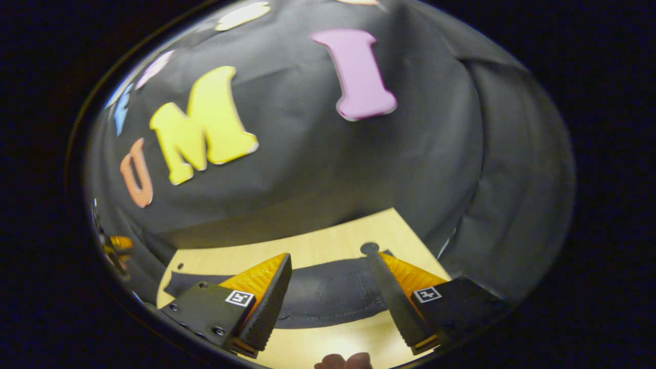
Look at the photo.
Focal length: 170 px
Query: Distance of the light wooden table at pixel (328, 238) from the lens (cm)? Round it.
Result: approximately 52 centimeters
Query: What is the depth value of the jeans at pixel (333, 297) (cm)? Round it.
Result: approximately 30 centimeters
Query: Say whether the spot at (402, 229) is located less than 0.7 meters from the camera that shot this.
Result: yep
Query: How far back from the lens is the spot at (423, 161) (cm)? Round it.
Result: approximately 43 centimeters
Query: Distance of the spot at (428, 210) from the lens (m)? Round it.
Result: approximately 0.53 meters
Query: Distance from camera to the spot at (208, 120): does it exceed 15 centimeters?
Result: yep
